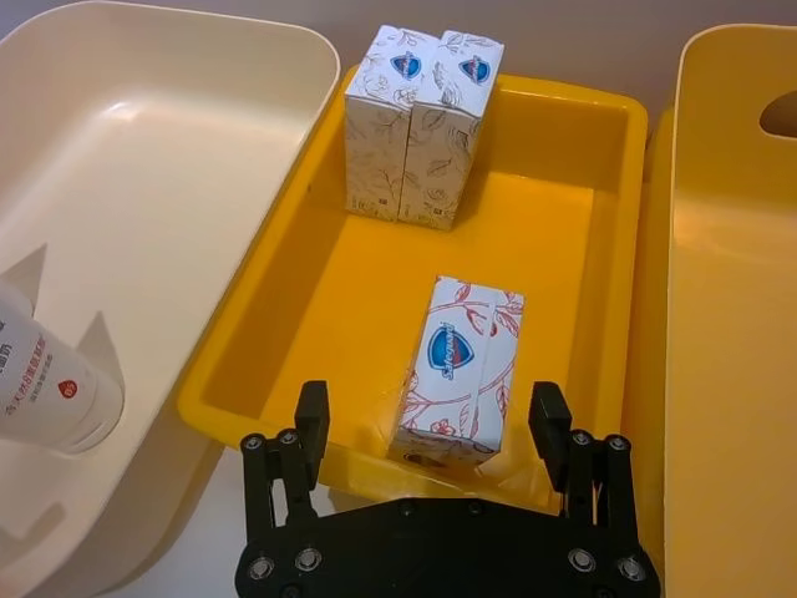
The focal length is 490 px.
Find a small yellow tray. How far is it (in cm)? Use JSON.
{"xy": [325, 302], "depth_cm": 30.2}
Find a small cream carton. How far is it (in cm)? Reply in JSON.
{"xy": [386, 84], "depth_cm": 24.7}
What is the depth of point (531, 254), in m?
0.313
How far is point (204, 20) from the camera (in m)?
0.332
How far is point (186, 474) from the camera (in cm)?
24.1
